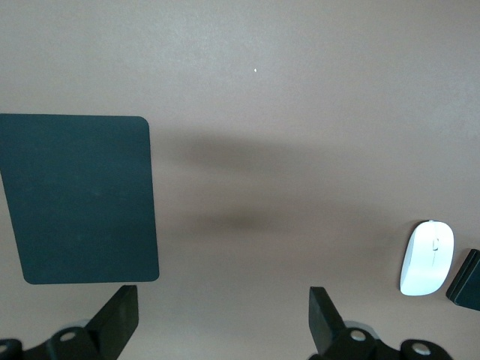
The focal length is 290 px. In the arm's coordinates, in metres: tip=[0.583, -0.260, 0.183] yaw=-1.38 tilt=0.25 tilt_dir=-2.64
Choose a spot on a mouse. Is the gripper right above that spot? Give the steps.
Mouse: pixel (429, 254)
Going straight down, the gripper lands at: (220, 185)
Gap right in the picture ≈ 0.263 m
Gap up in the picture ≈ -0.098 m
Picture right, in the arm's axes = (cos(yaw), sin(yaw)) = (cos(-1.38), sin(-1.38)) = (0.190, -0.982)
Picture up, in the arm's axes = (-sin(yaw), cos(yaw)) = (0.982, 0.190)
Move = gap right · picture right + gap up · picture up = 0.263 · (0.190, -0.982) + (-0.098) · (0.982, 0.190) = (-0.046, -0.277) m
New position = tip + move = (0.583, -0.260) + (-0.046, -0.277) = (0.537, -0.537) m
Distance to move = √((-0.046)² + (-0.277)²) = 0.281 m
Lined up (within 0.02 m)? 0.281 ≥ 0.02, so no
